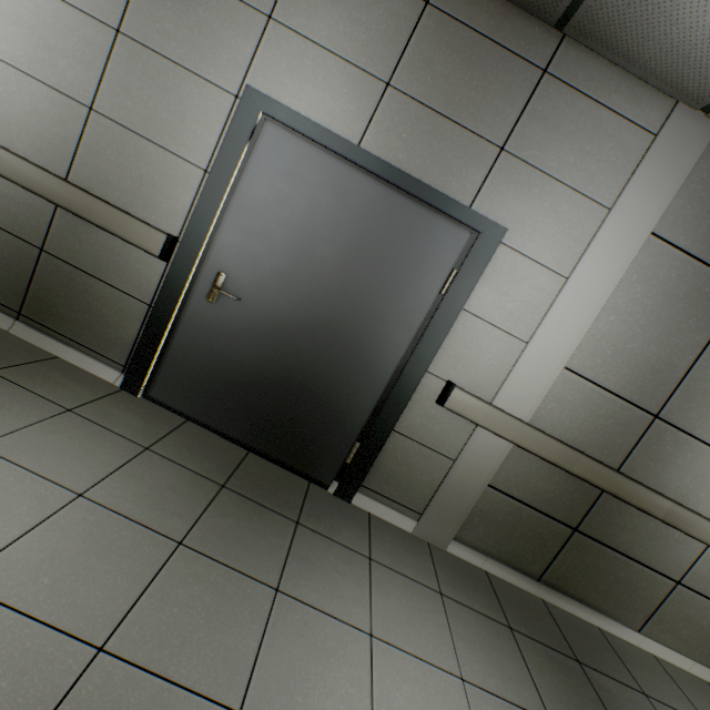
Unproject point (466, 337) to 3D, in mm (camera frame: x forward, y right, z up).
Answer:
(2436, 765, 118)

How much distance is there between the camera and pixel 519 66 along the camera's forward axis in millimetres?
2154

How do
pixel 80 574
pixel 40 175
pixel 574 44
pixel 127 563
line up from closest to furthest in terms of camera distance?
pixel 80 574 < pixel 127 563 < pixel 574 44 < pixel 40 175

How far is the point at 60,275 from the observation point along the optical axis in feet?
8.05

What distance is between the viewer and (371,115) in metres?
2.23

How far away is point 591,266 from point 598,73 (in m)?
1.14

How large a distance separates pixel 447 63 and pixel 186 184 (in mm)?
1801

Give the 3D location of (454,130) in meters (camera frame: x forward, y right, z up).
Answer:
(2.22, 0.62, 1.41)

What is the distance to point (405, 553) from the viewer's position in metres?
2.41

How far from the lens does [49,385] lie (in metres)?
2.20

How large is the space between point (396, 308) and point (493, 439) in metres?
1.16

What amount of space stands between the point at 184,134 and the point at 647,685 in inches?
187

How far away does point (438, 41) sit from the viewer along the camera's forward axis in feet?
7.04

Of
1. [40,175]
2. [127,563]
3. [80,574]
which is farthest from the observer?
[40,175]

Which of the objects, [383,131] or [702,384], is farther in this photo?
[702,384]

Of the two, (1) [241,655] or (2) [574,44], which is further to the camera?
(2) [574,44]

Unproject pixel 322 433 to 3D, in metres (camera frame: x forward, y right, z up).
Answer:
(2.56, -0.24, -0.56)

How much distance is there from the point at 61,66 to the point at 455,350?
10.2 feet

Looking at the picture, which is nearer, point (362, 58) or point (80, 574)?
point (80, 574)

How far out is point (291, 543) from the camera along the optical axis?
198 cm

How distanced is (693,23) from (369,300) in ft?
6.87

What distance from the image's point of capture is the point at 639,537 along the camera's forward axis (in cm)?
264

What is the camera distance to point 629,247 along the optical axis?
2.28m
